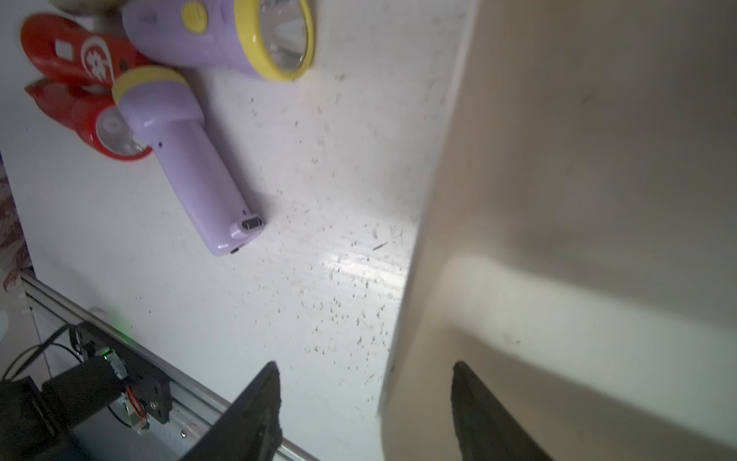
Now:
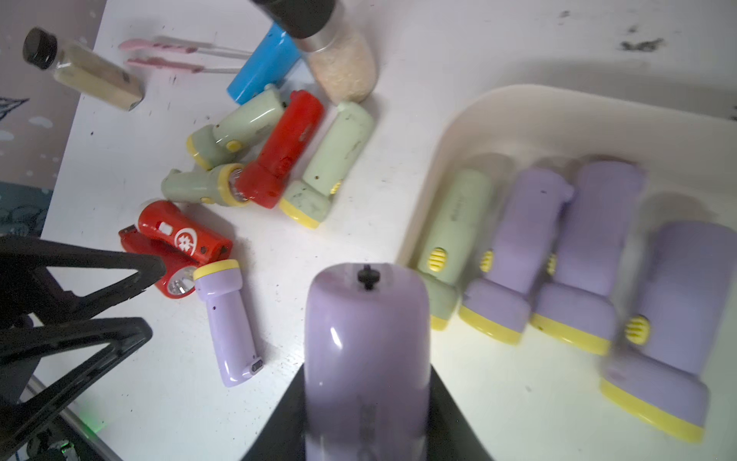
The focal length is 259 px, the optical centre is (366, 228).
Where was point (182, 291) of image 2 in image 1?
[132, 150]
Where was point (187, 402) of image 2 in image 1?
[196, 292]
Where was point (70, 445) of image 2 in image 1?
[111, 351]
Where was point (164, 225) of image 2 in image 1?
[60, 45]
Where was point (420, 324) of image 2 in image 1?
moved
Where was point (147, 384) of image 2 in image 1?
[153, 282]
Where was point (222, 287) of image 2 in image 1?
[164, 111]
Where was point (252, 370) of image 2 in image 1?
[245, 228]
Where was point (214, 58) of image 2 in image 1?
out of view
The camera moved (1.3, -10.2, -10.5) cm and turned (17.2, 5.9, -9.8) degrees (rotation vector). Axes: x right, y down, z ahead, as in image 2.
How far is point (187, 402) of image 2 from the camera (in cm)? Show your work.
Same point in image 1: (196, 292)
Lens distortion: small, but non-square pixels can throw off triangulation
Depth by eye ≈ 32.1 cm
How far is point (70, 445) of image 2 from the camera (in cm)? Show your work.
Same point in image 1: (111, 351)
Lens distortion: small, but non-square pixels can throw off triangulation
Depth by eye ≈ 36.3 cm
